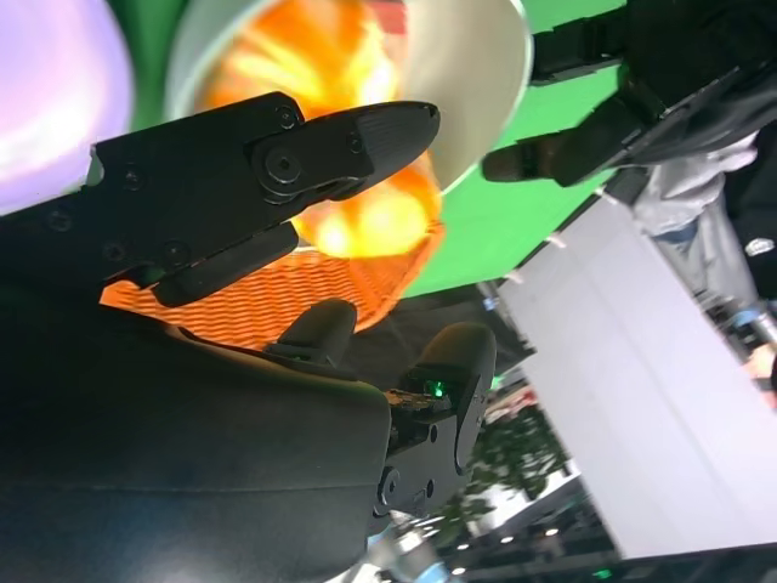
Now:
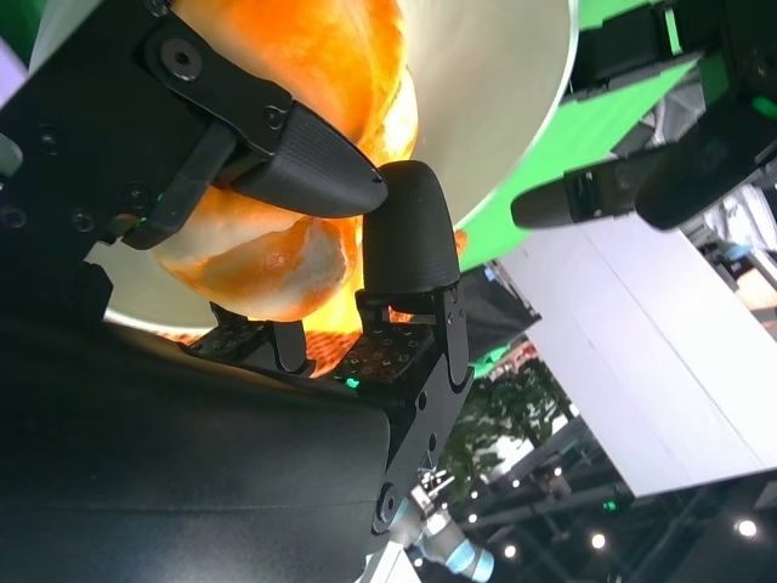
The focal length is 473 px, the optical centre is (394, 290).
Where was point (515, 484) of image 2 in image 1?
[505, 540]
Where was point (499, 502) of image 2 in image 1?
[487, 557]
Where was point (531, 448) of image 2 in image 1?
[524, 502]
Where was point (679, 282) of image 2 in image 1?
[682, 340]
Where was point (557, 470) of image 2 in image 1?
[550, 531]
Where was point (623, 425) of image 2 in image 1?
[617, 482]
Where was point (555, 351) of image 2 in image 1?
[554, 399]
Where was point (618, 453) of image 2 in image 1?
[610, 511]
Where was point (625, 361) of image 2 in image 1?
[624, 415]
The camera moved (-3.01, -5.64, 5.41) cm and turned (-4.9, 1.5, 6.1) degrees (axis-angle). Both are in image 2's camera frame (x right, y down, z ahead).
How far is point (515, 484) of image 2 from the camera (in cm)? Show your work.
In image 1: (505, 540)
Lens distortion: small
With the camera's turn undone = (505, 540) rotated by (4.9, -1.5, -6.1) degrees = (511, 477)
Parallax in y = 477 - 484 = -7 px, too small to triangulate
Depth: about 552.3 cm
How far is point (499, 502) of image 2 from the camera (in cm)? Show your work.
In image 1: (487, 557)
Lens distortion: small
With the camera's turn undone = (487, 557) rotated by (4.9, -1.5, -6.1) degrees = (495, 495)
Parallax in y = 495 - 502 = -7 px, too small to triangulate
Depth: about 561.8 cm
